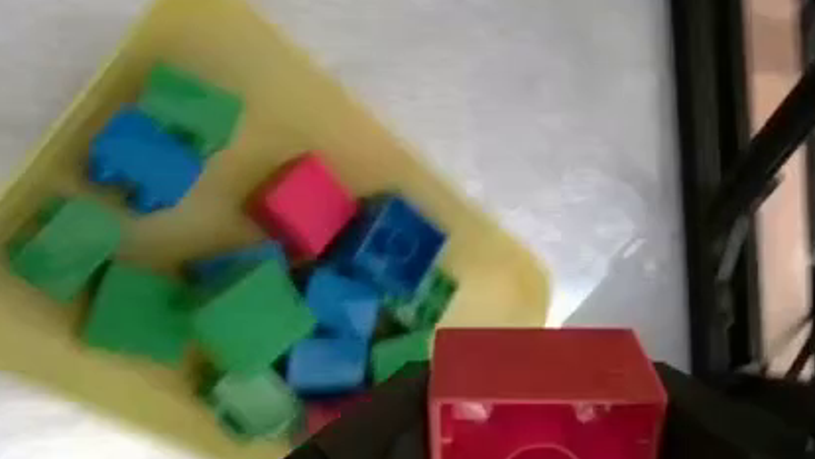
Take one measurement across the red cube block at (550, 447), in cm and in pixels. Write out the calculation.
True size ≈ 3.2 cm
Edges: (430, 447), (658, 447)
Size in the image = 658 - 430 = 228 px
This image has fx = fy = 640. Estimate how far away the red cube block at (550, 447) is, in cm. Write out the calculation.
Depth = focal length × true size / size in the image = 640 × 3.2 / 228 = 9.0 cm
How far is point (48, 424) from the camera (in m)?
0.23
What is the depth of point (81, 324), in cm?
22.5
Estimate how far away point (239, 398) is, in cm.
23.3
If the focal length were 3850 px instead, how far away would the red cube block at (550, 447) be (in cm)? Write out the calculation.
Depth = focal length × true size / size in the image = 3850 × 3.2 / 228 = 54.0 cm
